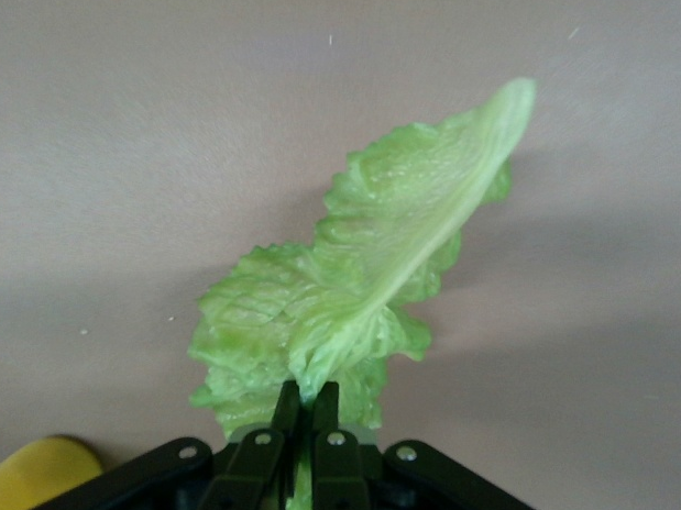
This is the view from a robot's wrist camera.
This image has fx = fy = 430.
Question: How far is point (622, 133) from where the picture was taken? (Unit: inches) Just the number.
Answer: 7.3

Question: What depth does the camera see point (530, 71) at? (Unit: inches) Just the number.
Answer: 7.2

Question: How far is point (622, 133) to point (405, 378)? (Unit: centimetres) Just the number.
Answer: 14.6

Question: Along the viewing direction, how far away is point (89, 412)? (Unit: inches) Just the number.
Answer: 8.2

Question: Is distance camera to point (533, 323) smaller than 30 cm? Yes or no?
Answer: Yes

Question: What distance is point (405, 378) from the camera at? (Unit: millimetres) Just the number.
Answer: 201

